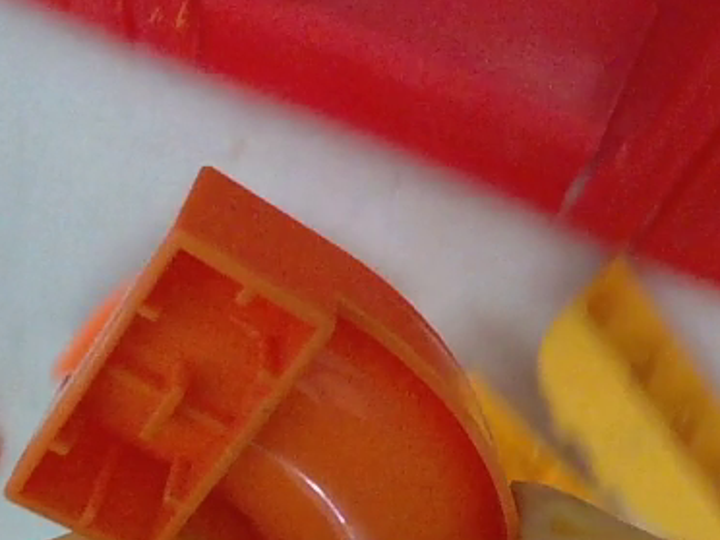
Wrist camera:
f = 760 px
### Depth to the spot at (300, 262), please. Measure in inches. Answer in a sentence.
Measured from the camera, the spot at (300, 262) is 2.7in away.

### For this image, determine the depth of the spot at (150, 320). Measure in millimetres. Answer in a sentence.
Along the camera's viewing axis, the spot at (150, 320) is 66mm out.

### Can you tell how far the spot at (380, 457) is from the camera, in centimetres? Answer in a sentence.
The camera is separated from the spot at (380, 457) by 7.3cm.

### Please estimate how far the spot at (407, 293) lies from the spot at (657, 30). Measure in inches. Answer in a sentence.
The spot at (407, 293) and the spot at (657, 30) sit about 3.5in from each other.

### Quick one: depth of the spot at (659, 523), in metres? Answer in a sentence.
The spot at (659, 523) has a depth from the camera of 0.169m.

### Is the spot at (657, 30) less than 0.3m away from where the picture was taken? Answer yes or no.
Yes.

